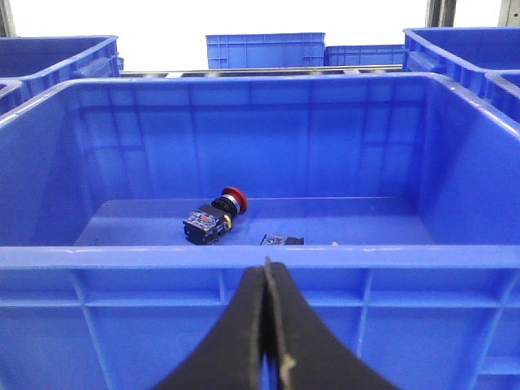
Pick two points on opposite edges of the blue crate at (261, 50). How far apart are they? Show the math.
Physical size ≈ 42.3 cm
Edge pixels: (208, 52), (324, 49)
Apparent size = sqrt((324 - 208)^2 + (52 - 49)^2) = 116 px
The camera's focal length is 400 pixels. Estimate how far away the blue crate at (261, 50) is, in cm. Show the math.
Distance = focal length * physical size / apparent size = 400 * 42.3 / 116 = 145.9 cm
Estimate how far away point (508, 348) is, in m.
0.216
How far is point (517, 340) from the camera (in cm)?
21.3
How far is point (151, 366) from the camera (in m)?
0.229
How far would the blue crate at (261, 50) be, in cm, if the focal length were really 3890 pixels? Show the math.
Distance = focal length * physical size / apparent size = 3890 * 42.3 / 116 = 1418.5 cm
